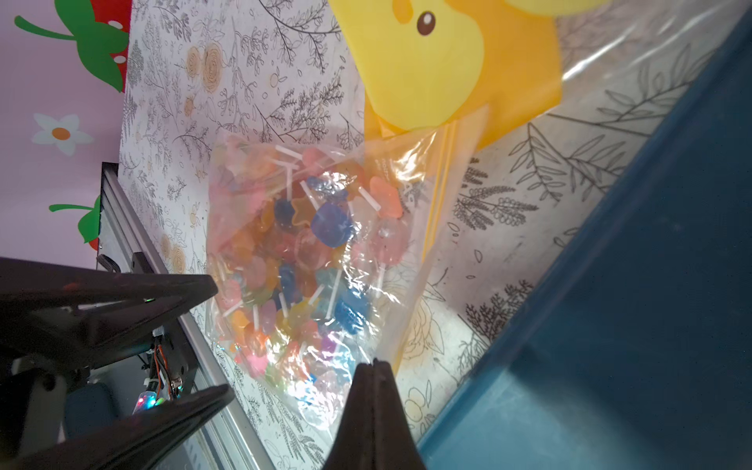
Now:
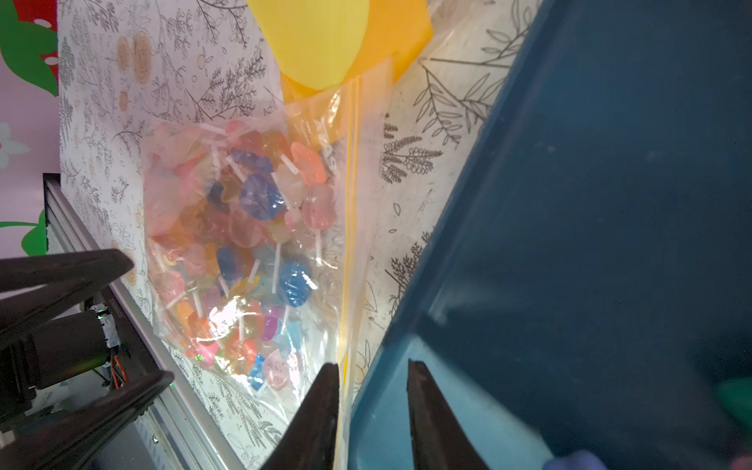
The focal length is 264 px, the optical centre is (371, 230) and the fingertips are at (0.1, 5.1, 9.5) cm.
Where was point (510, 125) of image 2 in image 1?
[629, 195]
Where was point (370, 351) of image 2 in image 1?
[431, 391]
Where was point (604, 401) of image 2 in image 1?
out of view
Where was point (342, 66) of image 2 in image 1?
[440, 114]
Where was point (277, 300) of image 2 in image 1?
[337, 325]
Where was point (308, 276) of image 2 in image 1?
[374, 308]
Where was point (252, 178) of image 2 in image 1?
[326, 206]
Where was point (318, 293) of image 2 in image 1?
[378, 324]
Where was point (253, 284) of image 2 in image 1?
[313, 306]
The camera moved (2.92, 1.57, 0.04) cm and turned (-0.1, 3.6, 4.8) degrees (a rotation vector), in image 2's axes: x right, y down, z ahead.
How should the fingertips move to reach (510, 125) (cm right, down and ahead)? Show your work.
Match in image 1: (629, 195)
Lens distortion: small
Without the rotation = (629, 195) rotated by (0.1, -3.6, -4.8) degrees = (595, 177)
Parallax in x = 595 − 510 = 85 px
Pixels from centre = 595 − 371 = 224 px
Depth = (focal length × move right − pixels from centre × move ahead) ÷ parallax = (264 × 2.92 − 224 × 0.04) ÷ 85 = (770.88 − 8.96) ÷ 85 = 761.92 ÷ 85 = 9.0 cm
Right of the camera ≈ 4.8 cm
Down from the camera ≈ -3.3 cm
From the fingertips = (right, down, depth) − fingertips = (4.8, -3.3, 9.0) − (0.1, 5.1, 9.5) = (4.7, -8.4, -0.5) cm
Would the fingertips close on that exact spot? no
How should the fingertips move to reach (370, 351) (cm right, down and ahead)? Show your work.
Match in image 1: (431, 391)
Lens distortion: small
Without the rotation = (431, 391) rotated by (0.1, -3.6, -4.8) degrees = (427, 383)
Parallax in x = 427 − 370 = 57 px
Pixels from centre = 427 − 371 = 56 px
Depth = (focal length × move right − pixels from centre × move ahead) ÷ parallax = (264 × 2.92 − 56 × 0.04) ÷ 57 = (770.88 − 2.24) ÷ 57 = 768.64 ÷ 57 = 13.5 cm
Right of the camera ≈ -0.1 cm
Down from the camera ≈ 5.8 cm
From the fingertips = (right, down, depth) − fingertips = (-0.1, 5.8, 13.5) − (0.1, 5.1, 9.5) = (-0.2, 0.7, 4.0) cm
Would the fingertips close on that exact spot? no
